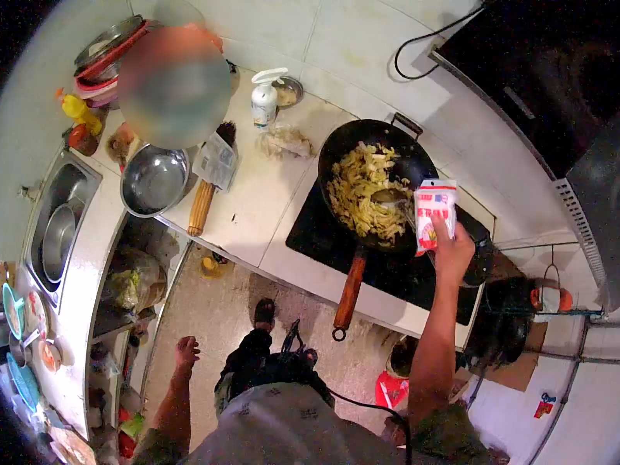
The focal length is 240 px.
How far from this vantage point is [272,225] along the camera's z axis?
648mm

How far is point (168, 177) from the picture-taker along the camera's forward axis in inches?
22.54

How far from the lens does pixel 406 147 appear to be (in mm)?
629

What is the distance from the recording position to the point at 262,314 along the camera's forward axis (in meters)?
1.370

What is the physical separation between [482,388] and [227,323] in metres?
2.199

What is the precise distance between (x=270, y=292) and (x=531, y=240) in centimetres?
152.4

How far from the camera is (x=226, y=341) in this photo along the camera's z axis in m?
1.321

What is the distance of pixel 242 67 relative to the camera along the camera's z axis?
68.9 centimetres

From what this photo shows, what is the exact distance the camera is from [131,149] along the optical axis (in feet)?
1.809

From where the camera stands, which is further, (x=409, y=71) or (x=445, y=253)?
(x=409, y=71)

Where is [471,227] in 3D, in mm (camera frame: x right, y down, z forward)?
(740, -29, 917)

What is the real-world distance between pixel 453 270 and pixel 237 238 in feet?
1.704

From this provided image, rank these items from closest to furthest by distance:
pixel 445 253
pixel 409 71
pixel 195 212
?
pixel 445 253 < pixel 409 71 < pixel 195 212

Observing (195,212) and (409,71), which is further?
(195,212)

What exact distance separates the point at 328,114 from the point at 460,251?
0.609 m

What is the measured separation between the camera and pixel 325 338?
1407 mm

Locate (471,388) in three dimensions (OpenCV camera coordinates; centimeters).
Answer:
(129.9, 129.4, 130.9)

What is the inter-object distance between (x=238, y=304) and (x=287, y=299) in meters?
0.310

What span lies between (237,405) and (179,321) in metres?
1.145

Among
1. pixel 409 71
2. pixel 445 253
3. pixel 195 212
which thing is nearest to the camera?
pixel 445 253

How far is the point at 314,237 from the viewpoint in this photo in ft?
1.991

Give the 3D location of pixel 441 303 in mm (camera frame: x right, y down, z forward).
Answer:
(221, 120, 347)
